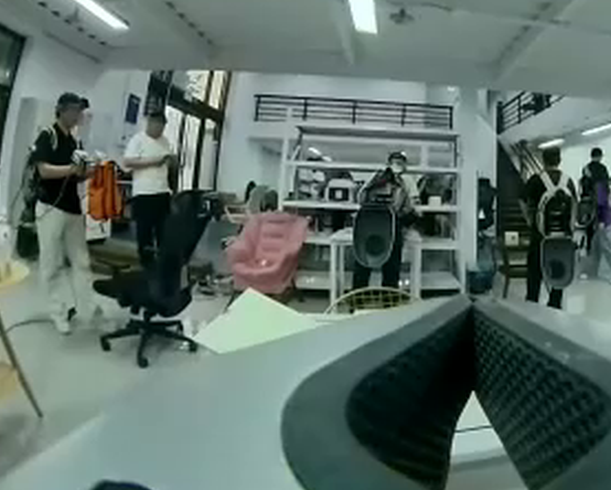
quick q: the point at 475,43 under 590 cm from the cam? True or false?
True.
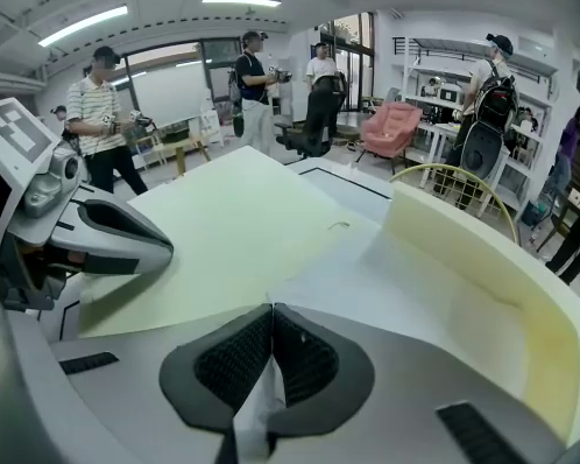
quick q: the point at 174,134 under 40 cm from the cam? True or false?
False.
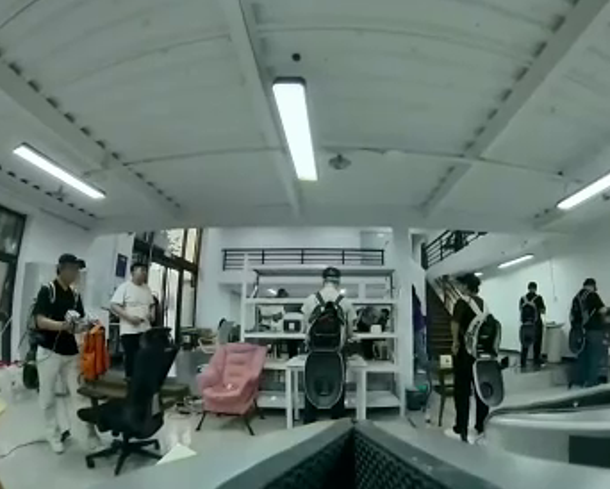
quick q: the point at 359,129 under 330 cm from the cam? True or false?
True.
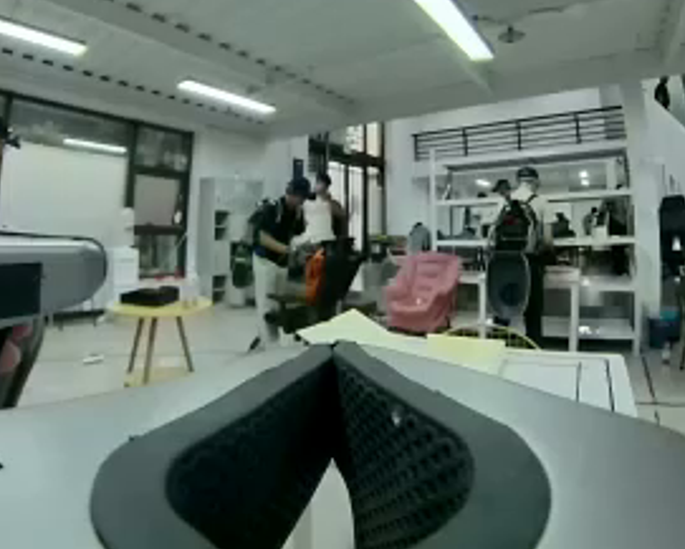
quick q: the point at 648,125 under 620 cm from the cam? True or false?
True.
